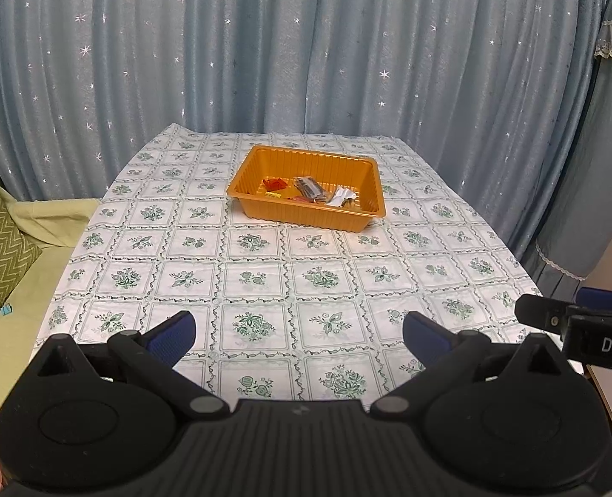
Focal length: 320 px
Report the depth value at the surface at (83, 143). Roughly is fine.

Approximately 86 cm.

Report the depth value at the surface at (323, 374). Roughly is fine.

Approximately 35 cm.

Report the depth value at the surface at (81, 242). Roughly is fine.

Approximately 49 cm.

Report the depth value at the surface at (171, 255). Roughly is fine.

Approximately 49 cm.

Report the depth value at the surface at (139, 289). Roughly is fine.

Approximately 42 cm.

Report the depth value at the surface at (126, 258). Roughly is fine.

Approximately 47 cm.

